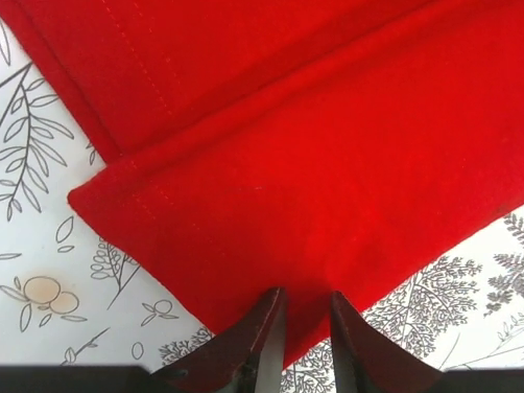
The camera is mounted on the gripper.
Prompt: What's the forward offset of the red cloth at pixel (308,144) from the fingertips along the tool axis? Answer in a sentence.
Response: The approach depth from the fingertips to the red cloth at pixel (308,144) is about 0.027 meters.

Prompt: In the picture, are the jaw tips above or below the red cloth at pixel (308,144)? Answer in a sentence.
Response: In the picture, the jaw tips are below the red cloth at pixel (308,144).

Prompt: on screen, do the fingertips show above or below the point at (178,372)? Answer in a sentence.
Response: In the image, the fingertips are above the point at (178,372).

